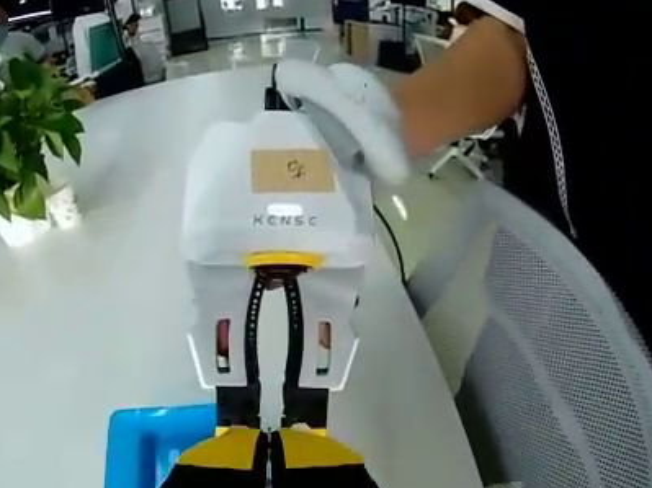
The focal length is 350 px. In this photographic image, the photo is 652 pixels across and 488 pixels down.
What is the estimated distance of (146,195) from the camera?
0.583 metres

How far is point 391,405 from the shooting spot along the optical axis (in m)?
0.300

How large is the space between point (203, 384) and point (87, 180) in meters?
0.729

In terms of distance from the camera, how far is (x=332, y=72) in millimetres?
113

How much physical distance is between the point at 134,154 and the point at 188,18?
5.270 metres

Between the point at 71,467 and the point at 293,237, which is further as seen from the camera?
the point at 71,467

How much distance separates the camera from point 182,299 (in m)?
0.392

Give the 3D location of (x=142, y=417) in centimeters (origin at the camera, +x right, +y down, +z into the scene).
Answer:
(-14.8, 14.4, 23.0)

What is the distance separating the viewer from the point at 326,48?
16.229 ft

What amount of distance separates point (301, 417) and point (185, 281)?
313 millimetres

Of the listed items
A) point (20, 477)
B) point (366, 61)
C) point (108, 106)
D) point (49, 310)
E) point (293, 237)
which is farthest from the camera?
point (366, 61)

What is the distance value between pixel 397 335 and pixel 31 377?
0.441m

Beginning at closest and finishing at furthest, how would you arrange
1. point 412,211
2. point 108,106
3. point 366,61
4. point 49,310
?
point 49,310 → point 108,106 → point 412,211 → point 366,61

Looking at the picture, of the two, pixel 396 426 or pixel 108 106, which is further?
pixel 108 106

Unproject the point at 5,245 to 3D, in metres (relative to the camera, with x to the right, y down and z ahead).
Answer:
(-0.633, -0.014, 0.470)

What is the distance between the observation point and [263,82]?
122.1 centimetres

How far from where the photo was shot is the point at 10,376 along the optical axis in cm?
27.1

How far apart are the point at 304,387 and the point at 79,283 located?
1.385 ft

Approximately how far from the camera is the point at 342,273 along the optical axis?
168mm

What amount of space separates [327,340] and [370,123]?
10.3 centimetres

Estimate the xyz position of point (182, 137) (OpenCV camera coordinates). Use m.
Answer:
(-0.356, -0.279, 0.797)

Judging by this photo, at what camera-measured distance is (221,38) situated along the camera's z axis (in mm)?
4758

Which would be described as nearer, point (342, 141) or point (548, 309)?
point (342, 141)
